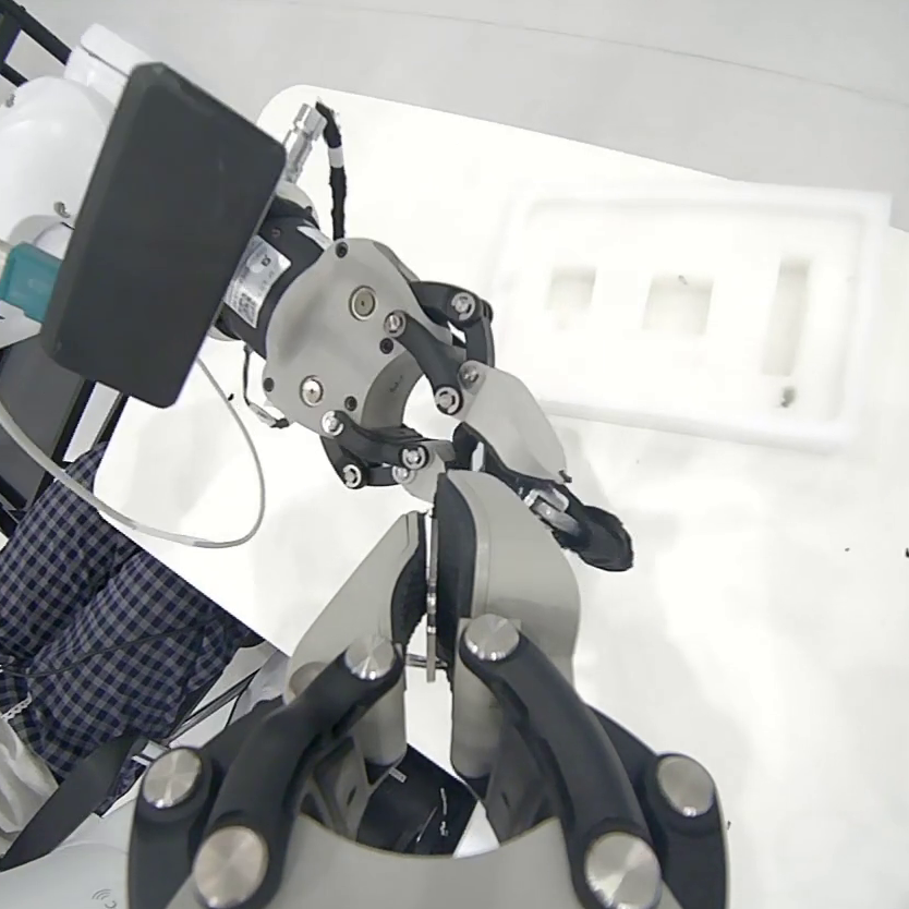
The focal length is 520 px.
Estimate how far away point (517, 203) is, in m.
0.480
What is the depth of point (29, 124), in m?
0.188
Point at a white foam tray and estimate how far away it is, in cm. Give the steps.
Pixel: (722, 310)
Endpoints: (495, 277), (873, 325)
Size in the image = √((873 - 495)² + (325 - 277)²) = 381 px
True size ≈ 31.1 cm
Depth = focal length · true size / size in the image = 520 · 31.1 / 381 = 42.4 cm
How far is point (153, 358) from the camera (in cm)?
12.3
